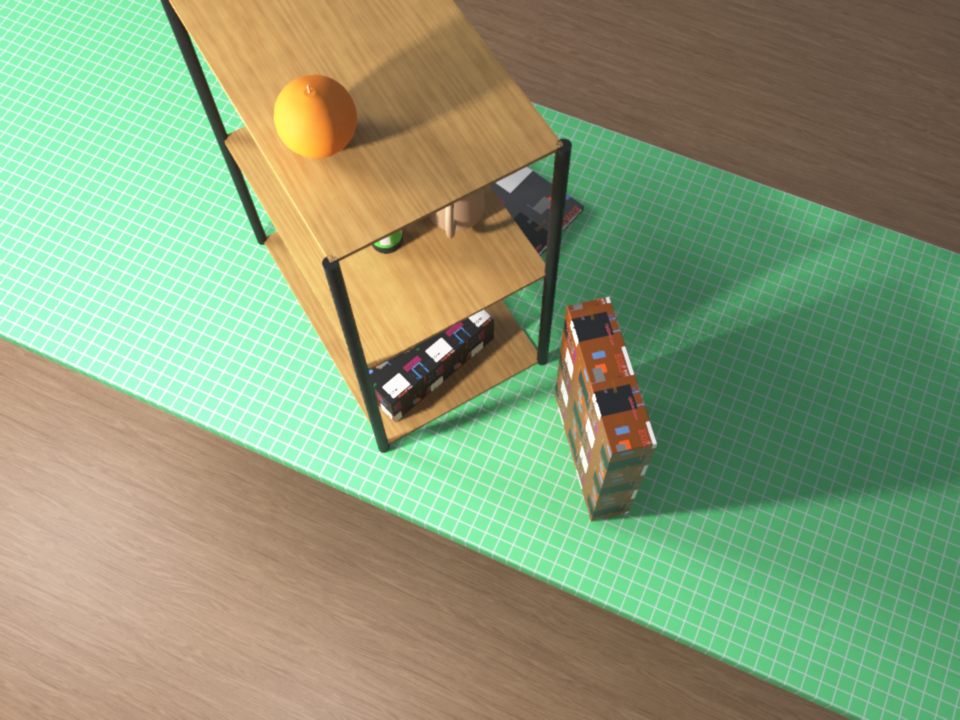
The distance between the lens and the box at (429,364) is 1.49 m.
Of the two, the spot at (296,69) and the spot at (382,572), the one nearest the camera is the spot at (296,69).
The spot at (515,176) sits 1.69 m from the camera.
